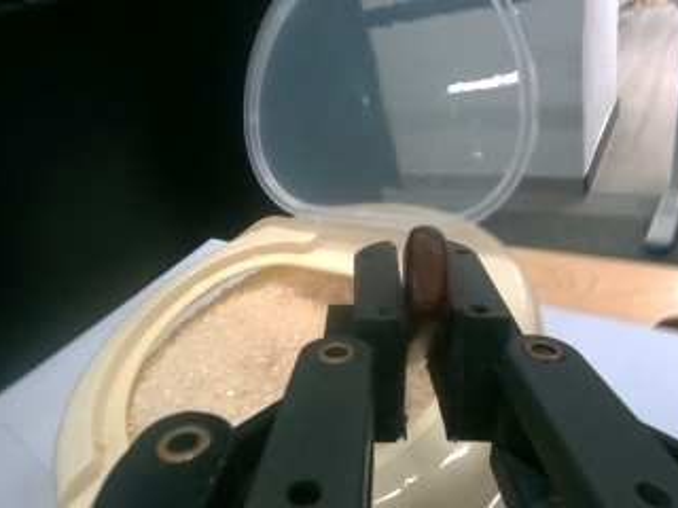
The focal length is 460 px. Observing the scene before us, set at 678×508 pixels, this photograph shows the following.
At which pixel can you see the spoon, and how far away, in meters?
(426, 271), 0.085 meters

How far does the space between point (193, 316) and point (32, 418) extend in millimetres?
300

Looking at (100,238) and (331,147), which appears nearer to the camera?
(331,147)

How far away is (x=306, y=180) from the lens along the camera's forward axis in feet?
0.84

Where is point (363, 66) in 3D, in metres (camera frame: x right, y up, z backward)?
(0.012, 0.089, -0.218)

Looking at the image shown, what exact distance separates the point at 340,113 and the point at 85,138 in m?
1.07

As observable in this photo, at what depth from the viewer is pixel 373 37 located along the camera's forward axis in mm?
210

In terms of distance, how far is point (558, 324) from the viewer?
34.6cm

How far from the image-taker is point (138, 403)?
19.4 cm

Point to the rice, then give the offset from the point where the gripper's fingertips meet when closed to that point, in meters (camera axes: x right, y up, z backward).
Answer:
(240, 339), offset (-0.063, -0.035, -0.111)

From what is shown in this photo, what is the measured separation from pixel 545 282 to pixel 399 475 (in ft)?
1.12

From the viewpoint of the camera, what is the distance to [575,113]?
1525mm

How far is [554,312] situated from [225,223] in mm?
1215

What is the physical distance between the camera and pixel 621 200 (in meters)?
1.57

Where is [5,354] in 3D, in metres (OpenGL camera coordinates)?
(-0.735, -0.223, -1.064)

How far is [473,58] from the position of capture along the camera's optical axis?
0.587 feet

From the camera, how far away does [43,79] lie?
1.03m

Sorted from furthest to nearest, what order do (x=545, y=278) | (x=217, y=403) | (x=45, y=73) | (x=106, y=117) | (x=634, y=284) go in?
1. (x=106, y=117)
2. (x=45, y=73)
3. (x=545, y=278)
4. (x=634, y=284)
5. (x=217, y=403)

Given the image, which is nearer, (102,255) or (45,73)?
(45,73)

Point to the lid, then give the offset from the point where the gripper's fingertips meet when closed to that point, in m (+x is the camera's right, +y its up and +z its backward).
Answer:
[395, 104], offset (0.010, 0.075, -0.099)
